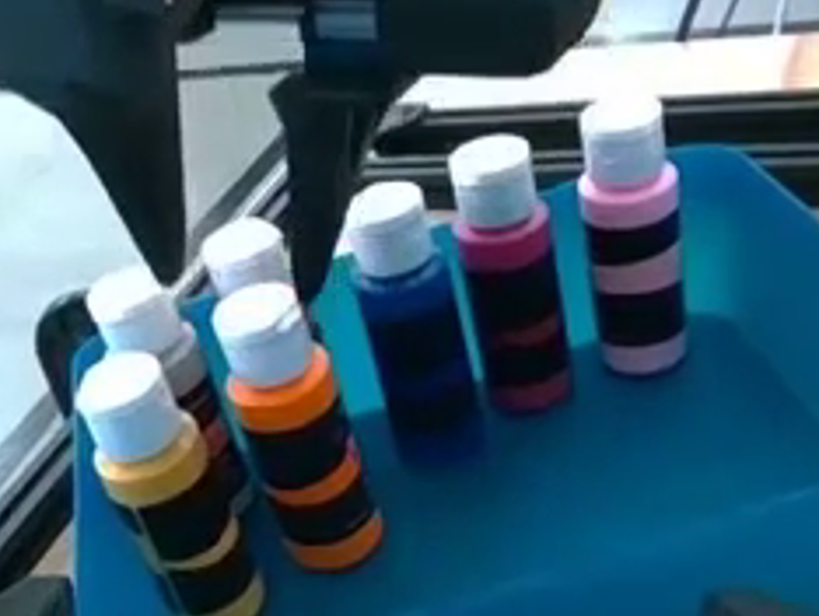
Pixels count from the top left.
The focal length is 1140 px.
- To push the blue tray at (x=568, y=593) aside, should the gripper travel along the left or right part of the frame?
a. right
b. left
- a
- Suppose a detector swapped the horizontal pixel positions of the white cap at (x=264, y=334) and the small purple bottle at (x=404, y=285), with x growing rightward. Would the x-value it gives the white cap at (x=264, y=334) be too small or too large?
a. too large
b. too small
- a
